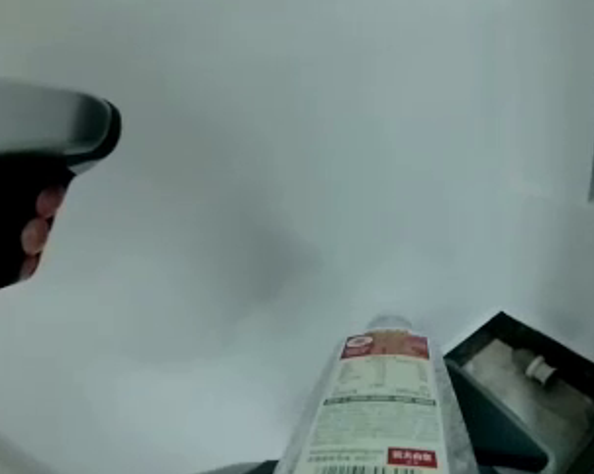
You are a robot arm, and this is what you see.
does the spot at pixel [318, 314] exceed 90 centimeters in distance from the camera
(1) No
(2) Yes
(1) No
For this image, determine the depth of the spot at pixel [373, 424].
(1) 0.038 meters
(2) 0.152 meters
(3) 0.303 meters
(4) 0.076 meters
(4) 0.076 meters
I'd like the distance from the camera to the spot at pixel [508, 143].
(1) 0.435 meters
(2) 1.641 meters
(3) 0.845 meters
(1) 0.435 meters
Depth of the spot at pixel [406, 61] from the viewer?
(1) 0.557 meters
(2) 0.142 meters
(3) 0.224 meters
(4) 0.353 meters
(4) 0.353 meters
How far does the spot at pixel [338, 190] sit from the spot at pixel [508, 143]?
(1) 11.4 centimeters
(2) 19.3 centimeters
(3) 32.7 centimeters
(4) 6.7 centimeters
(3) 32.7 centimeters
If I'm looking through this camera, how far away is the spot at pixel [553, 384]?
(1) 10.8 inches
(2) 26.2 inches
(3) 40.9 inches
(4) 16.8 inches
(4) 16.8 inches
